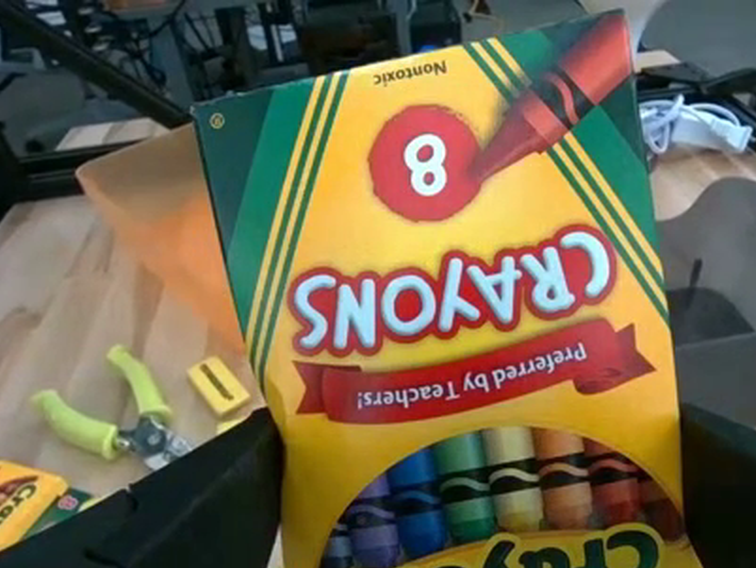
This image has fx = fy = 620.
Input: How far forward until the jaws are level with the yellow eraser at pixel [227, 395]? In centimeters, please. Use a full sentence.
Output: Counting only the direction the gripper points, the yellow eraser at pixel [227, 395] is ahead of the jaw tips by 24.3 centimeters.
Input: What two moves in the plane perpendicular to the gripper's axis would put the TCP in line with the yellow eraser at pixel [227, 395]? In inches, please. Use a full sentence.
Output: To center the yellow eraser at pixel [227, 395] on the tool axis, the gripper moves 5.3 inches to the left and 4.3 inches down.
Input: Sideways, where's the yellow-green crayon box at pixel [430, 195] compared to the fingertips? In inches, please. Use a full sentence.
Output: The side-to-side move that centers the gripper on the yellow-green crayon box at pixel [430, 195] is 0.4 inches to the left.
